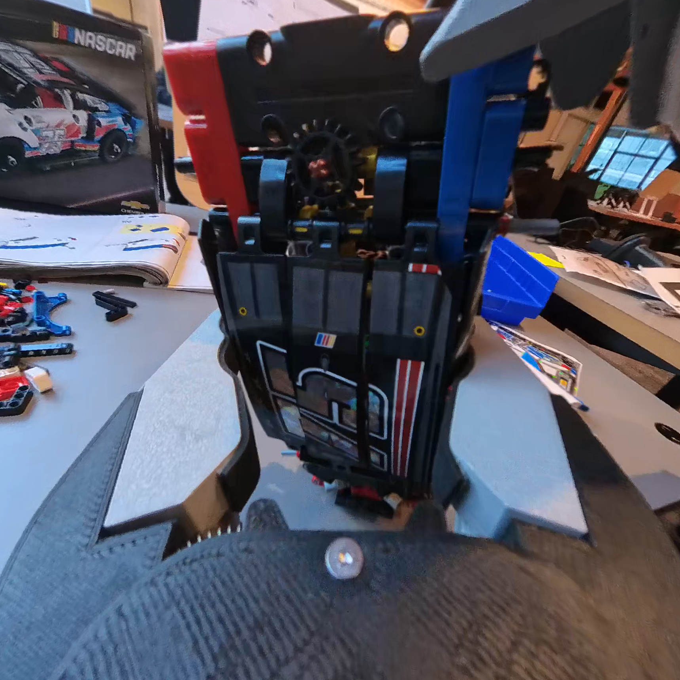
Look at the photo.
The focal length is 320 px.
> Which is further off, the blue bin at pixel column 514, row 282 or the point at column 580, row 75?
the blue bin at pixel column 514, row 282
> Guess how far the partly built lego car at pixel column 338, row 212 is from the lens.
about 8.9 cm
> How far does the point at column 258, row 311 lie from the point of view of this shot?
about 10.3 cm
> What distance is the point at column 36, row 586 from the camera at?
about 5.2 cm
> Depth check: which is nearer the camera, the point at column 324, row 53 or the point at column 401, row 360?
the point at column 324, row 53
> How much is the distance from the blue bin at pixel column 514, row 282 to the partly built lego car at pixel column 338, row 212?
about 63.1 cm
> Need depth of the point at column 222, row 69 from the camera.
about 7.8 cm
